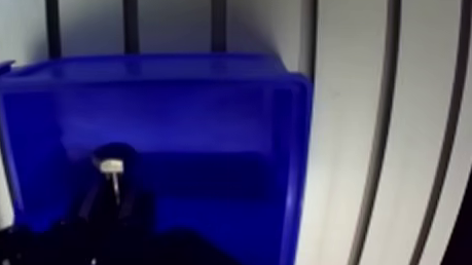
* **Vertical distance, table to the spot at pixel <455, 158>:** 0.000 m
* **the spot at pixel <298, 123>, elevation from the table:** 0.068 m
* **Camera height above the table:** 0.216 m
